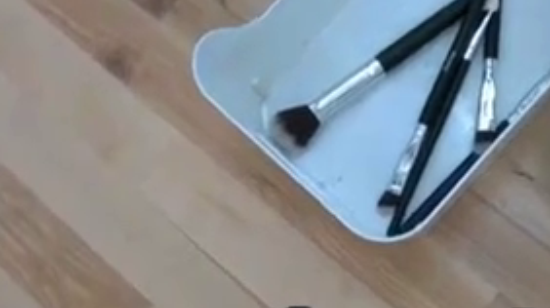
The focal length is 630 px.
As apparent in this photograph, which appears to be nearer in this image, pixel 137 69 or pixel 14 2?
pixel 137 69

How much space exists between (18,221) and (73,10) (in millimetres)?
138

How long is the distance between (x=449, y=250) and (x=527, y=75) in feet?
0.35

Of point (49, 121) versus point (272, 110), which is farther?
point (49, 121)

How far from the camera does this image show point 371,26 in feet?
1.23

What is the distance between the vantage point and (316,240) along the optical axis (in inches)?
13.97

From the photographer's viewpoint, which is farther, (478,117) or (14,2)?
(14,2)

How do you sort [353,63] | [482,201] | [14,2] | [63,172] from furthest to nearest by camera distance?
1. [14,2]
2. [63,172]
3. [353,63]
4. [482,201]

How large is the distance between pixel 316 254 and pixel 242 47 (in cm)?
11.8

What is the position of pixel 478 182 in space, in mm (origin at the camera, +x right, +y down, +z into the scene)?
(113, 15, 339)

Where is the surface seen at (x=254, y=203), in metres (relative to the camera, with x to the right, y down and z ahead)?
(-0.011, 0.029, 0.370)

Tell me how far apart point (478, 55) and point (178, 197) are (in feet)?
0.63

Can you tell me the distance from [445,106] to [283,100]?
0.307 ft

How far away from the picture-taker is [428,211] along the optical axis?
1.097 feet

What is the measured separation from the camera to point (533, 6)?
13.83 inches

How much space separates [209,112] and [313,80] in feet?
0.22

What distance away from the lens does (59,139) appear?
41.3 centimetres

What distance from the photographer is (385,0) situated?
1.233 feet

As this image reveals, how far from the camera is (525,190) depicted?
33.2 centimetres

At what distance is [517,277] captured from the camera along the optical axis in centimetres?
32.1

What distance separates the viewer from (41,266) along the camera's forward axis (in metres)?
0.40

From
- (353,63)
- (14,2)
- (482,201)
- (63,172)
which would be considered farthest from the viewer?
(14,2)

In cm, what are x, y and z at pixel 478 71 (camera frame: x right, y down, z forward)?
(11.4, -4.6, 34.9)
